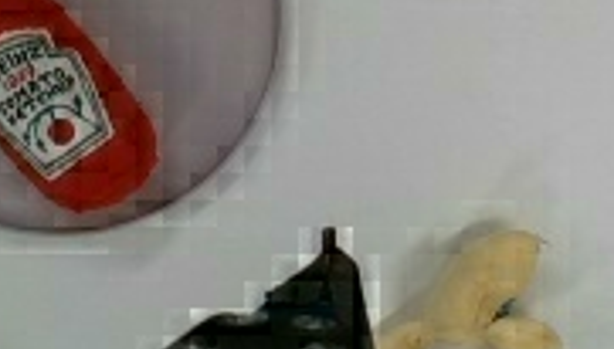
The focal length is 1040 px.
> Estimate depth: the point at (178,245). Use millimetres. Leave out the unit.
605
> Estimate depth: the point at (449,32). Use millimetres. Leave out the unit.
603
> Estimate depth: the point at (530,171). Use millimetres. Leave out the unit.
609
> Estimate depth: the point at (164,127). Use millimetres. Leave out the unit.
596
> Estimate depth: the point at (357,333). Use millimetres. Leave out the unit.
138
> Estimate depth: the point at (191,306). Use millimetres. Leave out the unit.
607
